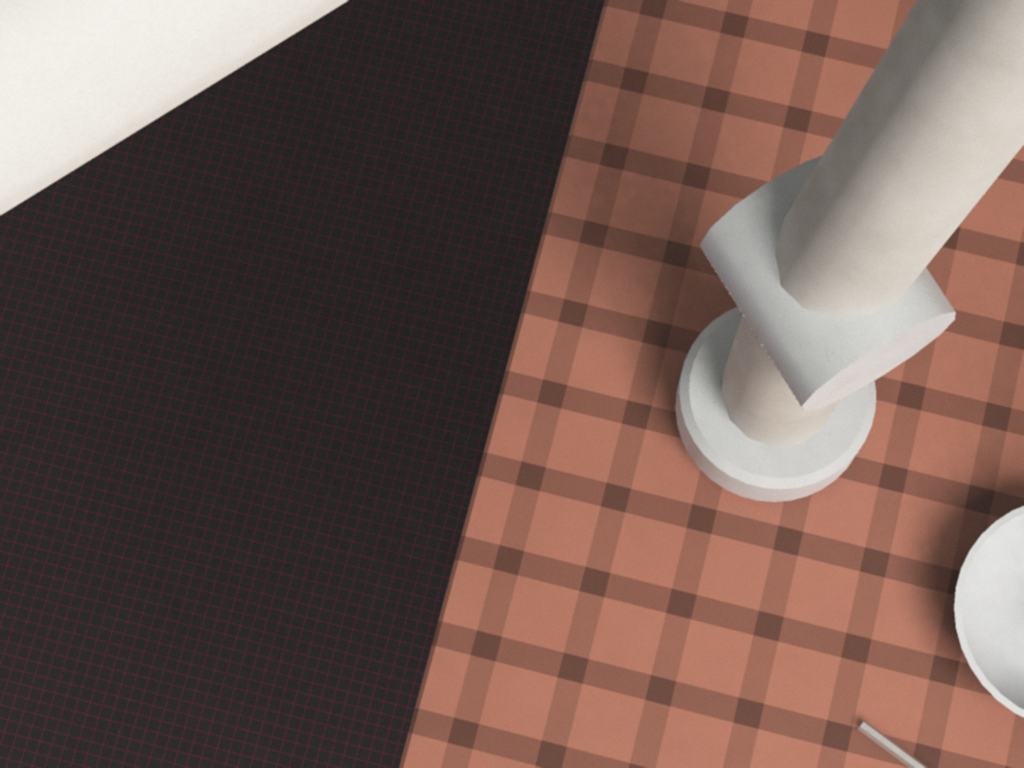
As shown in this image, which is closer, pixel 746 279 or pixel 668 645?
pixel 746 279

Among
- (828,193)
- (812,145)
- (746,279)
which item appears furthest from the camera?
(812,145)

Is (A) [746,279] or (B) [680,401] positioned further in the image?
(B) [680,401]

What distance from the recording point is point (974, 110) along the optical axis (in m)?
0.616

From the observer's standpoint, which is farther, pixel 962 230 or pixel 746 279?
pixel 962 230

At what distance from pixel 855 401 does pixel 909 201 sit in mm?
287

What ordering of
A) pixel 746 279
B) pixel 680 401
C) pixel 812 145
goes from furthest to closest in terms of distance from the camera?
pixel 812 145 > pixel 680 401 > pixel 746 279

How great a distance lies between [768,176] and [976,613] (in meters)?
0.226

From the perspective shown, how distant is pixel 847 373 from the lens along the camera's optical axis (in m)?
0.779

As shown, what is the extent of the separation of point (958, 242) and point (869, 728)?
232 mm

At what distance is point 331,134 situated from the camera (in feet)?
6.520

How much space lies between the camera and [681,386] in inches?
37.79

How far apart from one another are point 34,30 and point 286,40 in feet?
5.733

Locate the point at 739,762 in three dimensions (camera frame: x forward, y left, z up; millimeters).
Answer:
(948, -100, -166)

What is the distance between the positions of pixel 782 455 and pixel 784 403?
0.072 metres

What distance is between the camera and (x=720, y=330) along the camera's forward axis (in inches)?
37.91

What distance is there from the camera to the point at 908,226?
2.268 feet

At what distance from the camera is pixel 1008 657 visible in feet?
3.130

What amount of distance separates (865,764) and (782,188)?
11.72 inches

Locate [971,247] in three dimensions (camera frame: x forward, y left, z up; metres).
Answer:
(1.009, -0.215, 0.064)

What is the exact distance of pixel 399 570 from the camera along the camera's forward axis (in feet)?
6.174

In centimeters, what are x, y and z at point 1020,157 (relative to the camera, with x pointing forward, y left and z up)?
(102.0, -24.0, 10.7)

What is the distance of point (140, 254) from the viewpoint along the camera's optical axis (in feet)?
6.425
